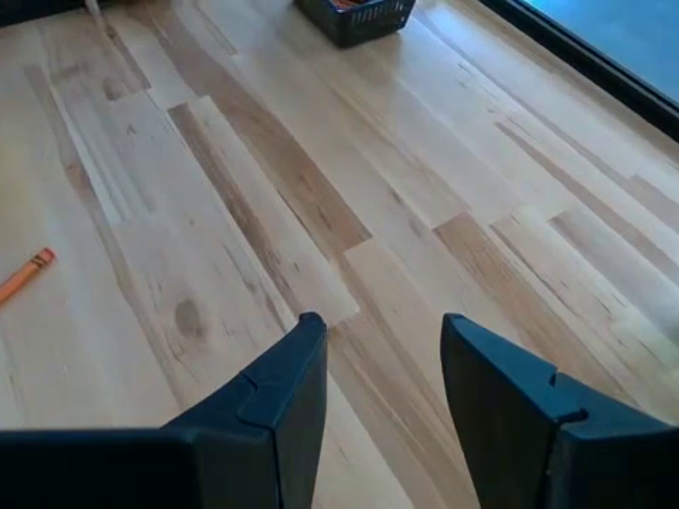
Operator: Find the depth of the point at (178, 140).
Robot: Maybe 42.6 centimeters.
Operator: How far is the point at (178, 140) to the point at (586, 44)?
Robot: They're about 45.2 centimeters apart.
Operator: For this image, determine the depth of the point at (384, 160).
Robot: It's 41.7 centimeters away.
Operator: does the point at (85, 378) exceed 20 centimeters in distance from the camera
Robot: Yep.
